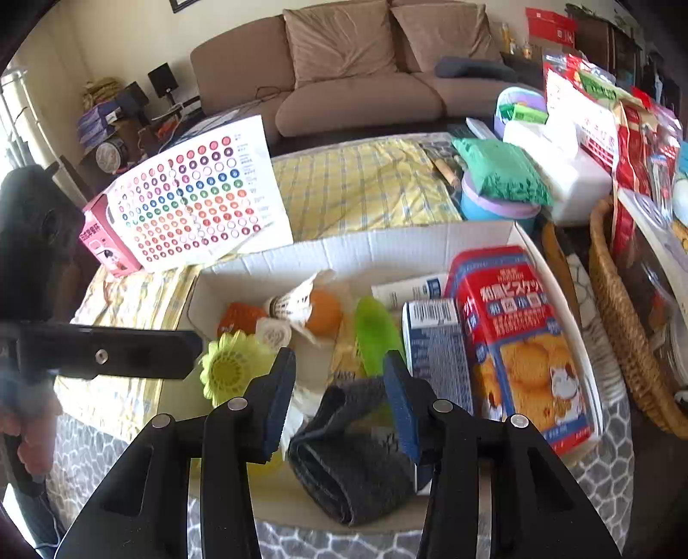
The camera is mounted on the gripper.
> If you measured from the camera, how much farther would the coloured-dot sheet at (194, 202) be than the folded dark grey cloth at (353, 456)? Answer in m.
0.139 meters.
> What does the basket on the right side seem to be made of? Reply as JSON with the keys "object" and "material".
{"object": "basket", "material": "woven wicker"}
> In the actual world, the red biscuit tin at (520, 340) is how far from point (388, 340)? Answer in m.
0.101 meters.
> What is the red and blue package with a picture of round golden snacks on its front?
It looks like a package of Japanese biscuits.
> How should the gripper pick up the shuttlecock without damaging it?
Gently, by its rounded base.
